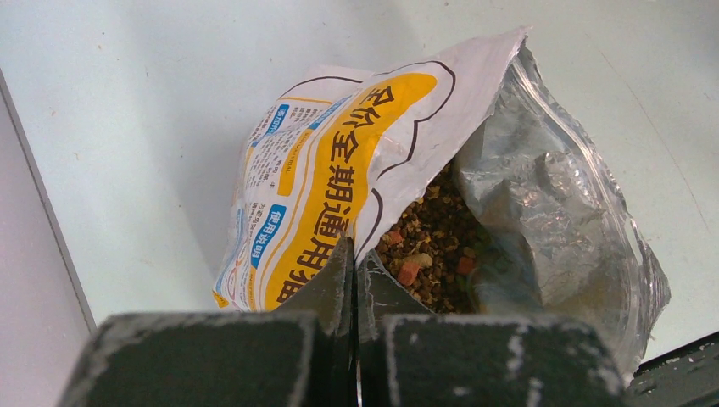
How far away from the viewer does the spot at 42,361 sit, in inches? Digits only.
15.7

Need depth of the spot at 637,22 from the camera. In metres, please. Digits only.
0.414

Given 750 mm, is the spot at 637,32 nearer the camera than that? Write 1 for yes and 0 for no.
1

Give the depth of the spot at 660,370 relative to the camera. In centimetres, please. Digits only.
38.5

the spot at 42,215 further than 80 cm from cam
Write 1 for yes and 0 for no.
0

